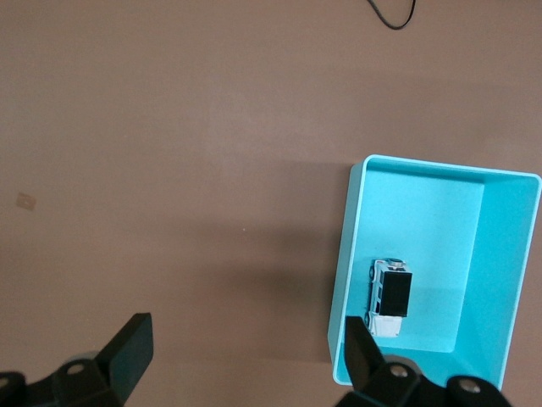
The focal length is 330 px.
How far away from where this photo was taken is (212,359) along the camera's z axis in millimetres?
556

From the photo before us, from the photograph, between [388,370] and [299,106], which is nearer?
[388,370]

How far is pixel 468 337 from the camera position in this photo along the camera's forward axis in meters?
0.53

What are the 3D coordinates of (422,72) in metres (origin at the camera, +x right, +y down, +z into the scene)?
(0.235, -0.208, 0.512)

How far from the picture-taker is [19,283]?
0.54m

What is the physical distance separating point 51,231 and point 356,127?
0.52 m

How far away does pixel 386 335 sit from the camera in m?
0.53

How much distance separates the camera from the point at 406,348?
558mm

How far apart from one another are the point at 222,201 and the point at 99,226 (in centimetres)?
20.5

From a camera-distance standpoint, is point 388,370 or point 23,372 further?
point 23,372

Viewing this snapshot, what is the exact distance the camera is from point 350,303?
1.799ft

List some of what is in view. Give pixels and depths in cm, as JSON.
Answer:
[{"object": "bin", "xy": [348, 254], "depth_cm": 45.6}, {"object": "white jeep toy", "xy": [389, 298], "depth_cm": 49.5}]

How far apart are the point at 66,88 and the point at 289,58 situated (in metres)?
0.35

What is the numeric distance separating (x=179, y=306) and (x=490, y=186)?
0.54 metres

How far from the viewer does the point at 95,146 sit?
0.52 meters

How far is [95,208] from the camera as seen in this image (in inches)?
20.75

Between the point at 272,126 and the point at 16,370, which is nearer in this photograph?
the point at 272,126

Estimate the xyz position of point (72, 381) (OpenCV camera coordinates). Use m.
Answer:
(-0.062, 0.055, 0.101)
